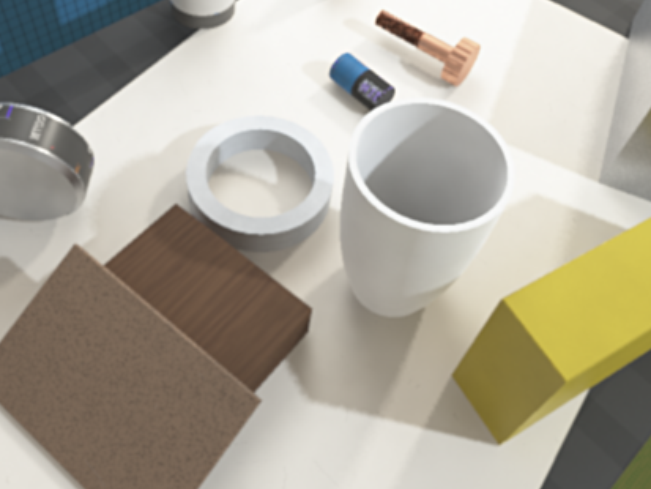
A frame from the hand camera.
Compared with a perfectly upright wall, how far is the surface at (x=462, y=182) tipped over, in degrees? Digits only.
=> 3
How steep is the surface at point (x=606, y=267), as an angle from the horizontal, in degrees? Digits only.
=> 0
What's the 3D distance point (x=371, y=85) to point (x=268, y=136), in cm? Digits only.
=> 9
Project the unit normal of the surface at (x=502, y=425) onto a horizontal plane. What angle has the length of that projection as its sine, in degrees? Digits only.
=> 90
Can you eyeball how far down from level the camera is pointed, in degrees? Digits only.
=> 59
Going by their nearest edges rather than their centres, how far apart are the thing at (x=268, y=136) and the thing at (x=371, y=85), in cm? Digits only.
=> 6
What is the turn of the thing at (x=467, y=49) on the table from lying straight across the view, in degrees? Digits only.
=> 36
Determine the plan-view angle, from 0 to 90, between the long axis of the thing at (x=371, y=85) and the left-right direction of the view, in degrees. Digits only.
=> 45
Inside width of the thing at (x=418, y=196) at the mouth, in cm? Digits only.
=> 8
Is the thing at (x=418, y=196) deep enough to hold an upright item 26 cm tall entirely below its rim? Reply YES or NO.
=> NO
